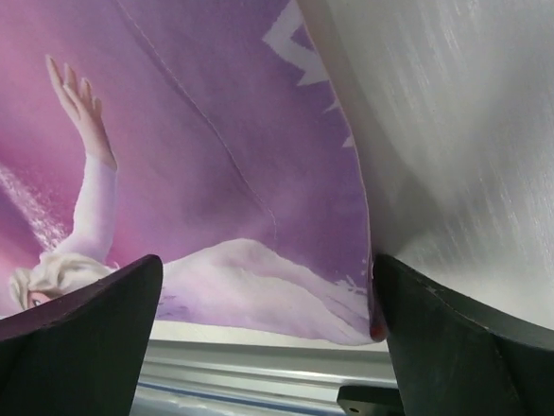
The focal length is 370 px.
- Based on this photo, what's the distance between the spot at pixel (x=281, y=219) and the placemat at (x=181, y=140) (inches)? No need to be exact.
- That's roughly 2 inches.
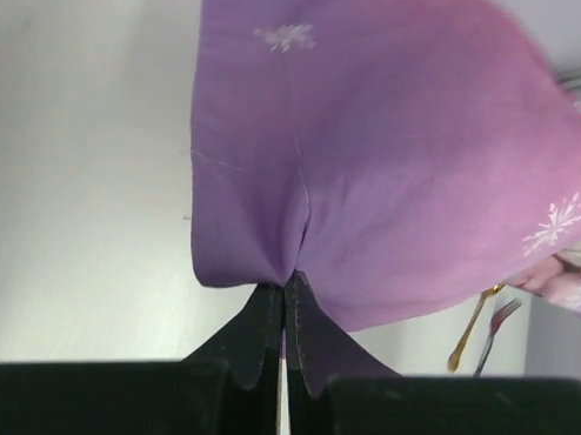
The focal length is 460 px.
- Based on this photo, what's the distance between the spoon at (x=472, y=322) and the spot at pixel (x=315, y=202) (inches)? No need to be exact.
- That's roughly 25 inches.
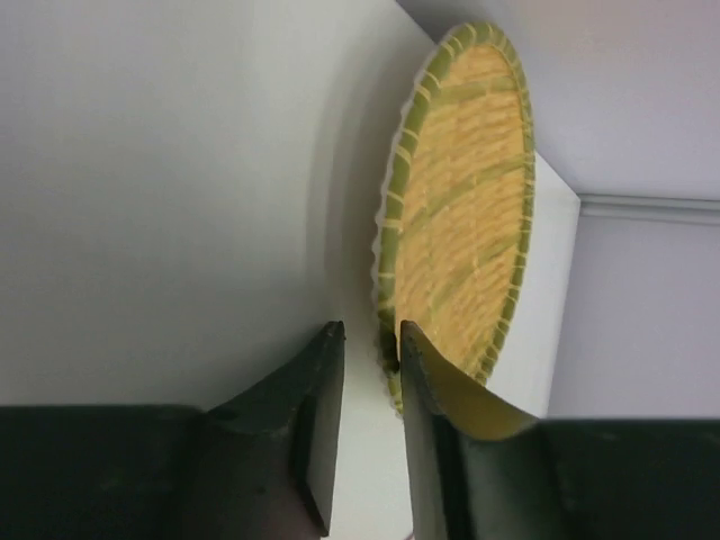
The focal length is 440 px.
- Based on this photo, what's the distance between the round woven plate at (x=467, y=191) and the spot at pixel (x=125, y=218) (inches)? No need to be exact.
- That's roughly 6 inches.
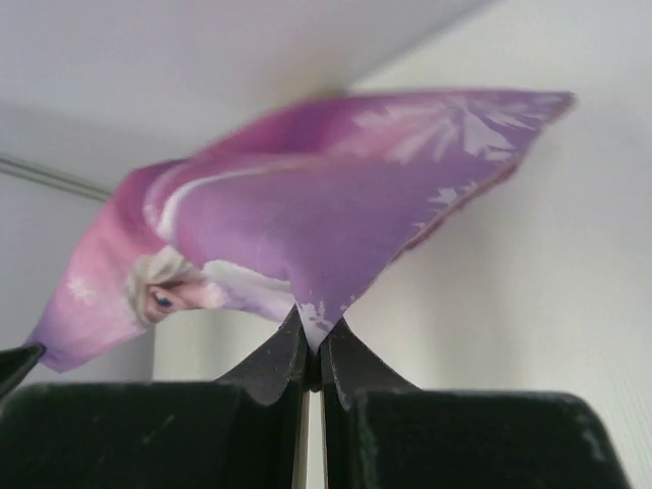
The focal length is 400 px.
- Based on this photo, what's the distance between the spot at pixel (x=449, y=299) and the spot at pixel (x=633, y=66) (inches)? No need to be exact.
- That's roughly 13 inches.
